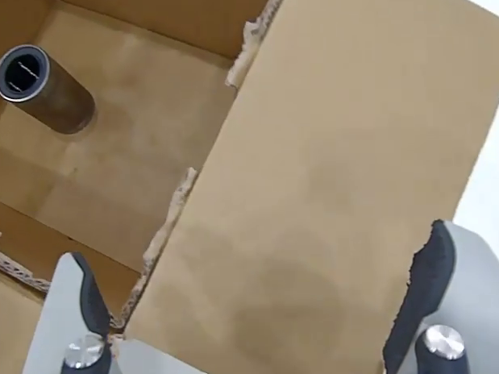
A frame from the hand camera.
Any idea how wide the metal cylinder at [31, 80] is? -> Approx. 2 inches
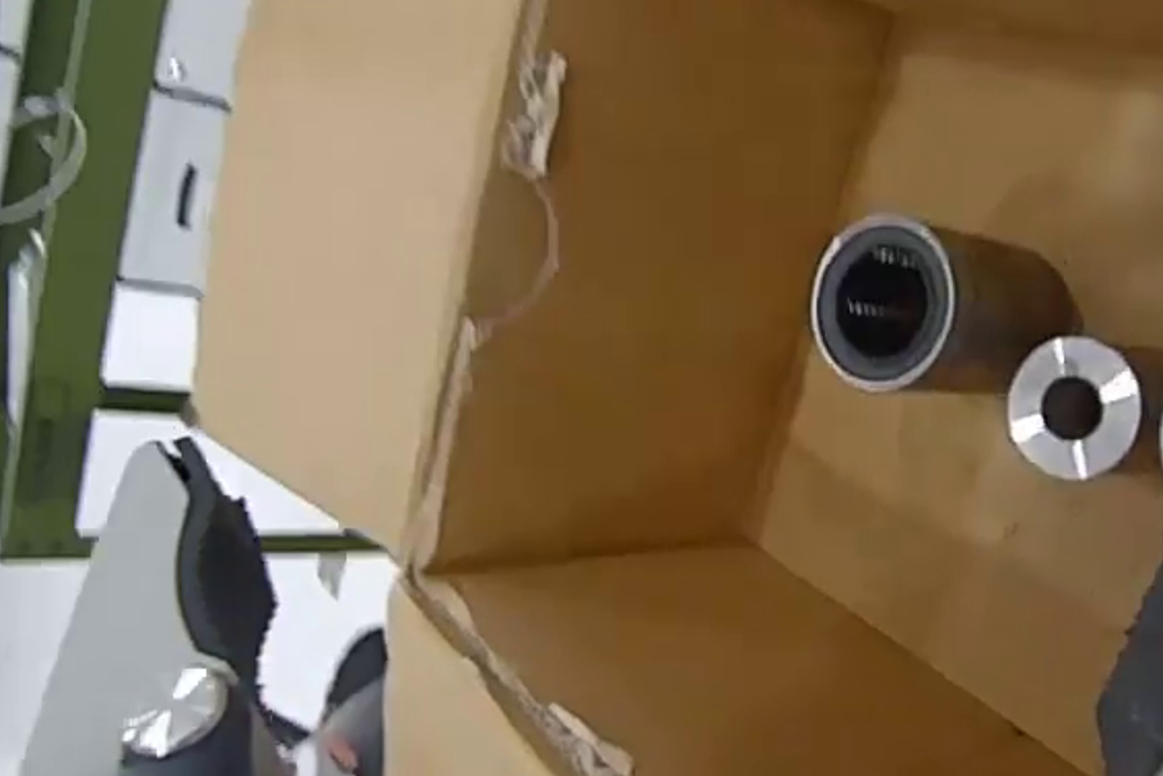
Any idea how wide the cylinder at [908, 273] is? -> Approx. 2 inches
